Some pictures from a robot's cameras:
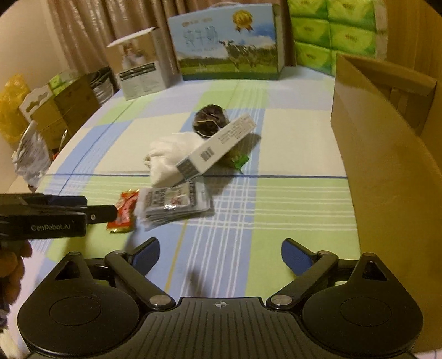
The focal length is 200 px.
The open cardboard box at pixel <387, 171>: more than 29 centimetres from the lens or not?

No

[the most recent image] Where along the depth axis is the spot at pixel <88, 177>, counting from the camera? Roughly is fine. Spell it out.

Thirty-two centimetres

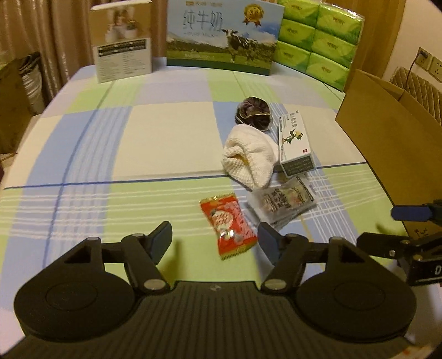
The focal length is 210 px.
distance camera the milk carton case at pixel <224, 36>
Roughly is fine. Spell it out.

Forty-one centimetres

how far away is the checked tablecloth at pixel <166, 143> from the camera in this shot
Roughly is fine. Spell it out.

Twenty-seven centimetres

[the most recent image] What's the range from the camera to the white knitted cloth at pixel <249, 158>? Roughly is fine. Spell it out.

Twenty-two centimetres

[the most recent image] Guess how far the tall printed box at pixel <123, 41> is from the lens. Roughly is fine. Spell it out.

Thirty-four centimetres

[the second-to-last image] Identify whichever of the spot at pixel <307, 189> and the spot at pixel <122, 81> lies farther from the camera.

The spot at pixel <122, 81>

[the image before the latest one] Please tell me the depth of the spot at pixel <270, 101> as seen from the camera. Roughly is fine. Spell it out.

Thirty-seven centimetres

